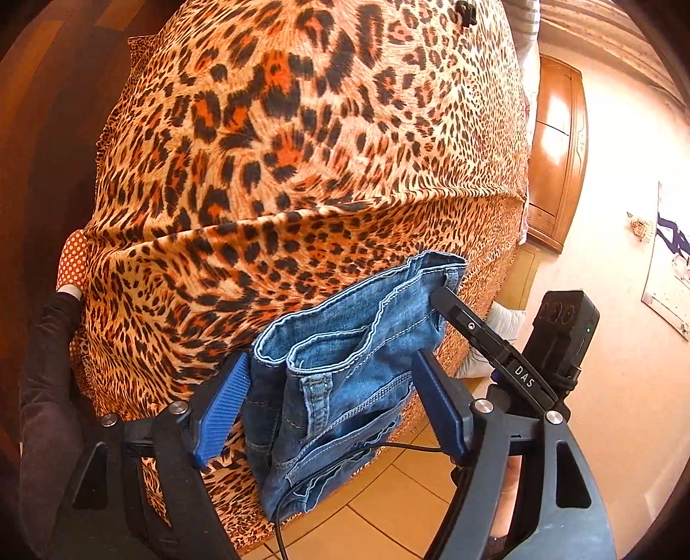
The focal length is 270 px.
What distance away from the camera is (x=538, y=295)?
1.499m

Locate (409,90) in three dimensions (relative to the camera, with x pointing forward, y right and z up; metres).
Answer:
(0.130, 0.047, 0.122)

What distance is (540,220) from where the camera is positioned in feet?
4.803

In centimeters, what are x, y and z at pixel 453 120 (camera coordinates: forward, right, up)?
(18.0, 10.2, 14.1)

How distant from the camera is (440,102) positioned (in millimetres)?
157

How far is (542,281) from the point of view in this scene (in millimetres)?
1501

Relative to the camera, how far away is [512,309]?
5.048ft

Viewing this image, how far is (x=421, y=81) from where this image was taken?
5.20 inches

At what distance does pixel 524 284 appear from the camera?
1.534 m

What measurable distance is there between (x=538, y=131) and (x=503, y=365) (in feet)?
7.668

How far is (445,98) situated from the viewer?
159 mm

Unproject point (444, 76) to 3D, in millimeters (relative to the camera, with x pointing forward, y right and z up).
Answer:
(145, 84, 161)

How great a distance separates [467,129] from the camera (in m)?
0.206
